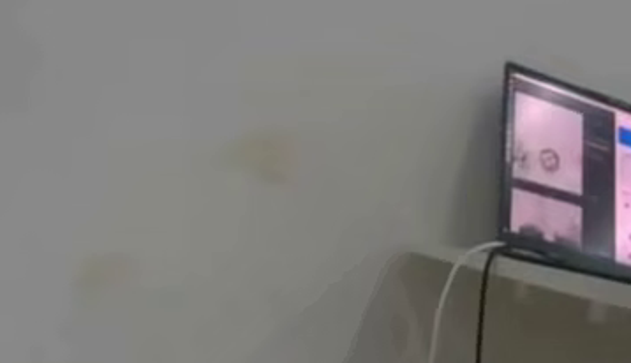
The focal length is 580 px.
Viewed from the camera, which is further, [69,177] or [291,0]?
[291,0]

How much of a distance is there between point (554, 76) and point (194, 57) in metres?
0.496

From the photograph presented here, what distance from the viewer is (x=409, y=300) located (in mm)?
755

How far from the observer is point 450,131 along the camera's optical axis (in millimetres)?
780

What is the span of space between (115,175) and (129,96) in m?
0.090

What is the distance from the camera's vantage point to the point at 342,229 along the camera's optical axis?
0.729 meters

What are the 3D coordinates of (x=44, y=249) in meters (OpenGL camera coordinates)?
(-0.297, -0.074, -0.624)

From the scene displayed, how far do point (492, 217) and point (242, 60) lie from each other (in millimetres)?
392

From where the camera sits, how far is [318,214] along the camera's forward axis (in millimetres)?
720

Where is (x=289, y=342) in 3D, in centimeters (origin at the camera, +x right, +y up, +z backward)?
(-3.2, -20.0, -70.4)

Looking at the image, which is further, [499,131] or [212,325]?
[499,131]

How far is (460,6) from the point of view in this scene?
2.590ft

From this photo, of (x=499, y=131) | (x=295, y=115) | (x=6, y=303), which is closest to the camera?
(x=6, y=303)

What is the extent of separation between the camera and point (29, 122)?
24.67 inches

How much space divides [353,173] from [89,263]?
0.332 metres

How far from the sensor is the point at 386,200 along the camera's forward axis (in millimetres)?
749

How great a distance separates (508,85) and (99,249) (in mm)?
539

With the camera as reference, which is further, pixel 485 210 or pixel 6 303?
pixel 485 210

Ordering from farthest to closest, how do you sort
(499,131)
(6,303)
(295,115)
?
(499,131), (295,115), (6,303)

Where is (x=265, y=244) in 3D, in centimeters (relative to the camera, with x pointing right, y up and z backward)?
(-6.1, -7.6, -69.8)

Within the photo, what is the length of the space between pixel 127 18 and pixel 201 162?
177 mm

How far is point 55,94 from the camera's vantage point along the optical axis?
636 millimetres

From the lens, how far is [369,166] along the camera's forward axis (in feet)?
2.435
